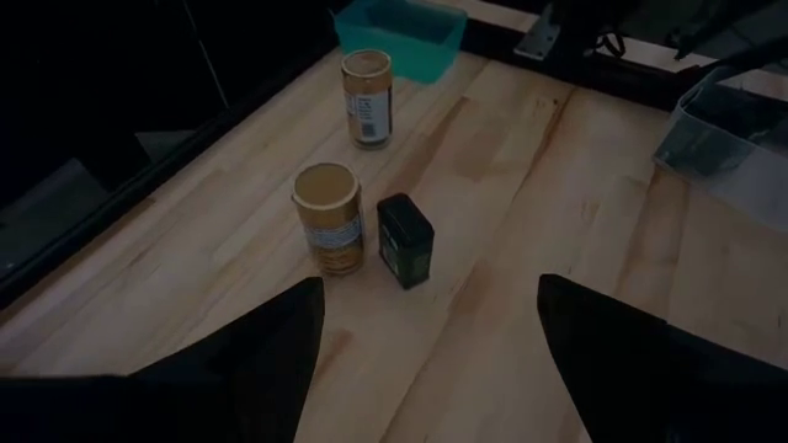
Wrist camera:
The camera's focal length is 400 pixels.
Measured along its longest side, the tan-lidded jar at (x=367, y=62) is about one hundred nineteen millimetres.
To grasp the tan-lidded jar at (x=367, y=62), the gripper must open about fifty-three millimetres.
